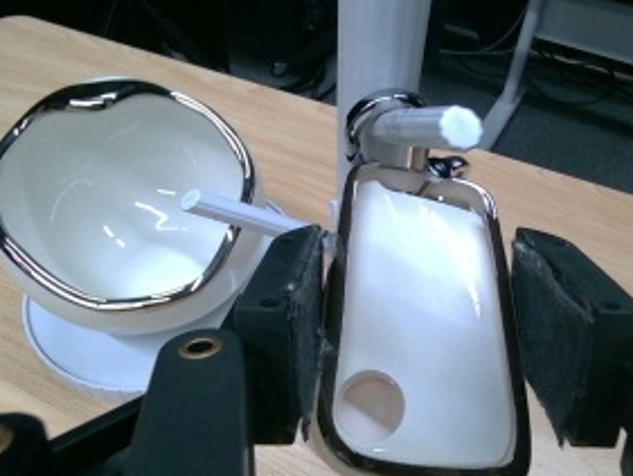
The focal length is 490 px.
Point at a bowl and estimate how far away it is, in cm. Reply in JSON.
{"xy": [131, 267], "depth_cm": 29.5}
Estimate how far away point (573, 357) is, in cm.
7.6
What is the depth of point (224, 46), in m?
1.333
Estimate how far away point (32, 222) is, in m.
0.248
